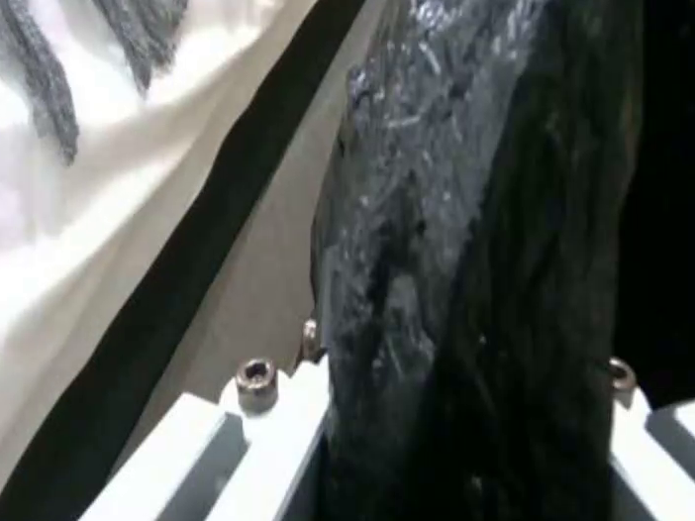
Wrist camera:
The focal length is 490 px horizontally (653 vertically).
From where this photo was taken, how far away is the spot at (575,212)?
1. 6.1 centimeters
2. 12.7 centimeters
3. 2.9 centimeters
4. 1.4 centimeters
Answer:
1
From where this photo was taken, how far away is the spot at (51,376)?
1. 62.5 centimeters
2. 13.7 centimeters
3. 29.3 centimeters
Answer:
3
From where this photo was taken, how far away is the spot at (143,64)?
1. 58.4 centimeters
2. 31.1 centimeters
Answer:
2
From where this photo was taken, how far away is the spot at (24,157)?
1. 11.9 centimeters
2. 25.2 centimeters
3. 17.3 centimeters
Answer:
2
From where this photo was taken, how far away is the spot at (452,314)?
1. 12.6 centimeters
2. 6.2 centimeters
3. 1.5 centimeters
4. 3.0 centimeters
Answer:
2
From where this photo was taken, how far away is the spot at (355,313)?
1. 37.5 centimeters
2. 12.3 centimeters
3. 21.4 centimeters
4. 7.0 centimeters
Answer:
4
